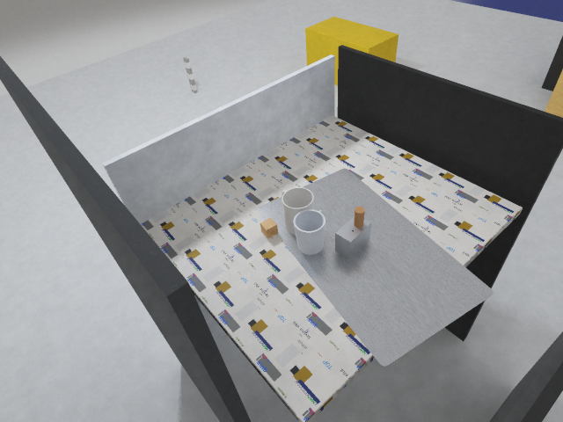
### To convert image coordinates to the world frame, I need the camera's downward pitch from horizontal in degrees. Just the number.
44

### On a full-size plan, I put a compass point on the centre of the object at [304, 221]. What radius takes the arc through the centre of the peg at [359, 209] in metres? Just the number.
0.133

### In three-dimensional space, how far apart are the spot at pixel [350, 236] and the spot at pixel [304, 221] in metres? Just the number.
0.140

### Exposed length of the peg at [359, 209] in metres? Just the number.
0.055

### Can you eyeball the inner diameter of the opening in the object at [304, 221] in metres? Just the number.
0.077

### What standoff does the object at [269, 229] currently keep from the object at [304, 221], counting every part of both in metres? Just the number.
0.069

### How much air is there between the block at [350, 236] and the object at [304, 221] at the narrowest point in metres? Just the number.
0.030

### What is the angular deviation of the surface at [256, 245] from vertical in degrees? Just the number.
90

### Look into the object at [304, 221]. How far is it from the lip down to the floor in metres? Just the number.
0.098

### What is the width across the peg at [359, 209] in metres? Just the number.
0.026

